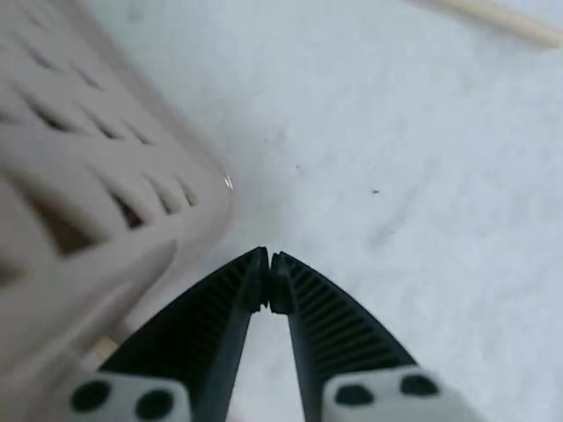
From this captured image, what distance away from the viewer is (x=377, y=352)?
0.295 feet

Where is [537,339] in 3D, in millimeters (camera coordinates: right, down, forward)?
(96, 50, 155)

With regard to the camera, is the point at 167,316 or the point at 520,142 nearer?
the point at 167,316

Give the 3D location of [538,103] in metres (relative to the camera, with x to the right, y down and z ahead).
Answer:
(0.091, -0.040, 0.146)

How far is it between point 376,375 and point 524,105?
0.391 ft

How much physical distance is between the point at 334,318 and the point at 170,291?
82 millimetres

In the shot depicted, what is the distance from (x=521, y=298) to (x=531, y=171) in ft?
0.159

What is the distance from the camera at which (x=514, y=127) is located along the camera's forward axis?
0.147 meters

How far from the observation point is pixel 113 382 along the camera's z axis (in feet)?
0.252

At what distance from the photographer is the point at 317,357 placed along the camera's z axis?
0.295 feet

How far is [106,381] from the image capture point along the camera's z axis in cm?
7.7

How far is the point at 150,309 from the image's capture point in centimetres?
15.8

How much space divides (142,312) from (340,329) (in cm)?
9.4

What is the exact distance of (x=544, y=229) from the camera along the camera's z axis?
0.150 m

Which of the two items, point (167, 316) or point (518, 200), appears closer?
point (167, 316)

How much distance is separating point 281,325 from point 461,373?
0.073 m

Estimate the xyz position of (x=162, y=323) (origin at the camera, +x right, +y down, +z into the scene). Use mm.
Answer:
(-31, 28, 98)

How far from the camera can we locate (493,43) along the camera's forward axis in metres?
0.146

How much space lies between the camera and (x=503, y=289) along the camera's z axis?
153mm

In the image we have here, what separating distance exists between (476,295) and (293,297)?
83 mm
